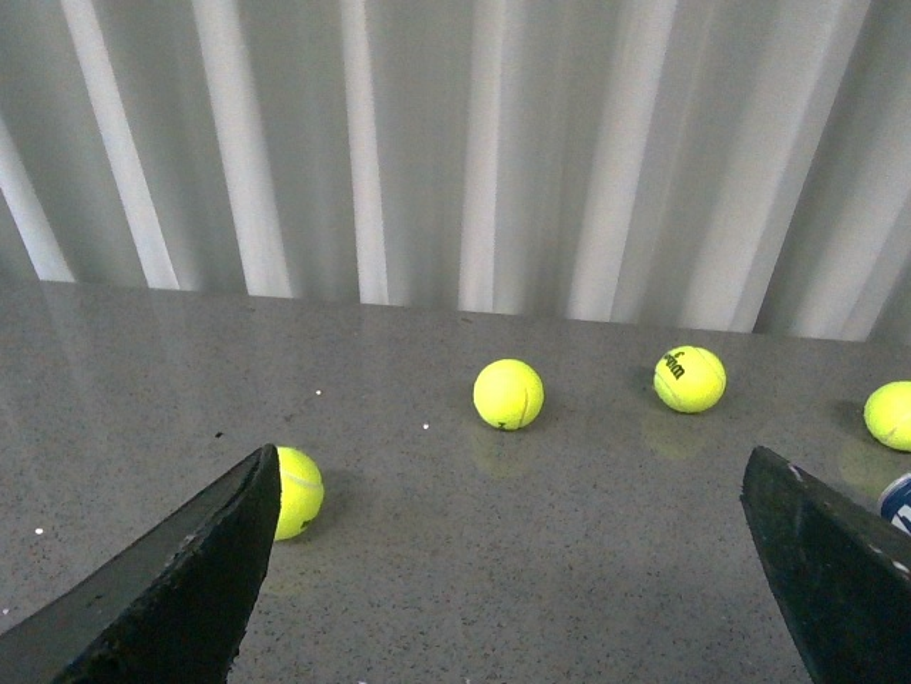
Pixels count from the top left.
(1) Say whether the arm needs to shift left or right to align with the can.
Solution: right
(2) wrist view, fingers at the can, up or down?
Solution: down
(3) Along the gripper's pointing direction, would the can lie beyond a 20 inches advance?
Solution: No.
